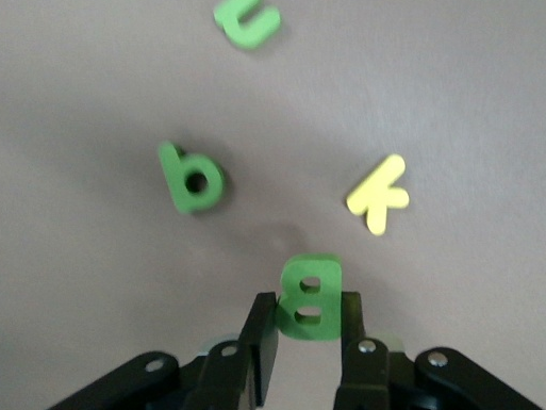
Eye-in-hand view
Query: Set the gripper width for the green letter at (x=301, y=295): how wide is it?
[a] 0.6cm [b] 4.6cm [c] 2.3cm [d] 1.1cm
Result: c
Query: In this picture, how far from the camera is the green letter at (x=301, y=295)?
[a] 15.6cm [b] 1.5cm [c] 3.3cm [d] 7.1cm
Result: a
